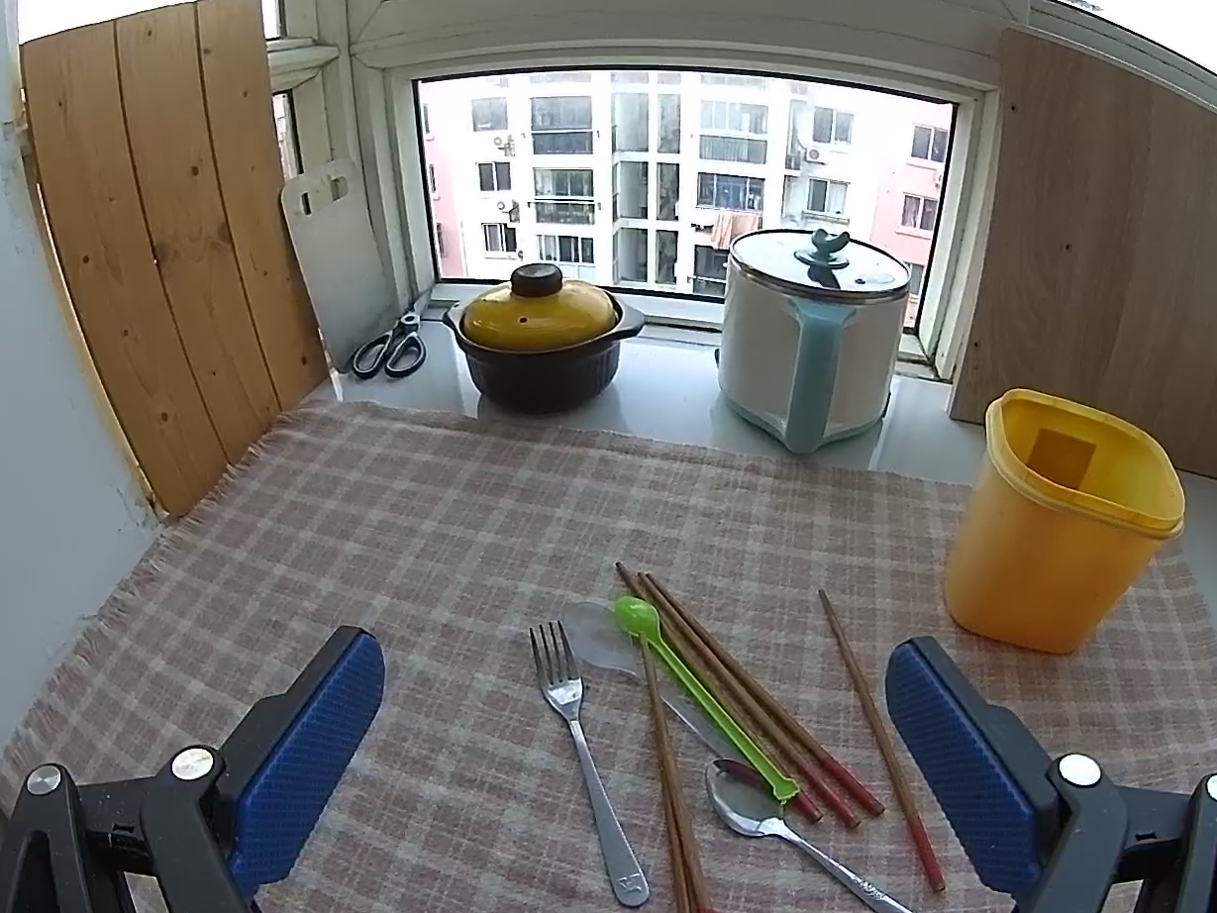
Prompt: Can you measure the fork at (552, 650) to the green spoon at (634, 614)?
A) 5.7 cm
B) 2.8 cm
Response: A)

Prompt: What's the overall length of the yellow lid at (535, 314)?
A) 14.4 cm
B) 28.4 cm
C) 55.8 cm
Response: A)

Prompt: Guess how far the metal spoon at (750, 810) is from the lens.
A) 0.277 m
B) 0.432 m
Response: A)

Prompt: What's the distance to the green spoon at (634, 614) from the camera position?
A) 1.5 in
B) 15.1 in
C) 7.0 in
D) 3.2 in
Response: B)

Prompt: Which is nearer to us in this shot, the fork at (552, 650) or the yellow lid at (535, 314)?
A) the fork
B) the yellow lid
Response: A)

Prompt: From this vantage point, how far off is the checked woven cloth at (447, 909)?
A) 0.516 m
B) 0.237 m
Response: B)

